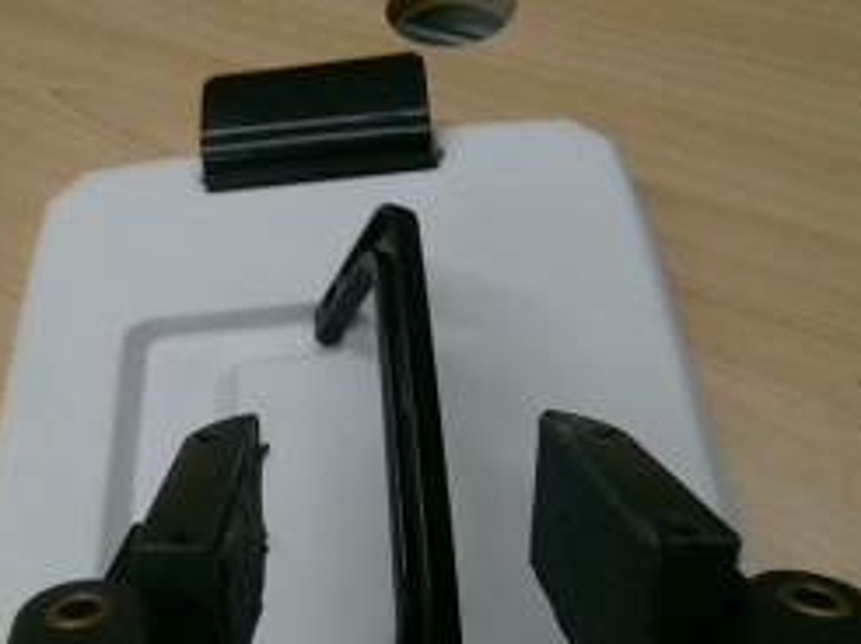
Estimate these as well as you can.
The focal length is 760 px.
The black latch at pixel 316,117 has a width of 0.034 m.
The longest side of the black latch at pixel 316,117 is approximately 0.064 m.
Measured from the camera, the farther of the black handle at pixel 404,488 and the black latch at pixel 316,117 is the black latch.
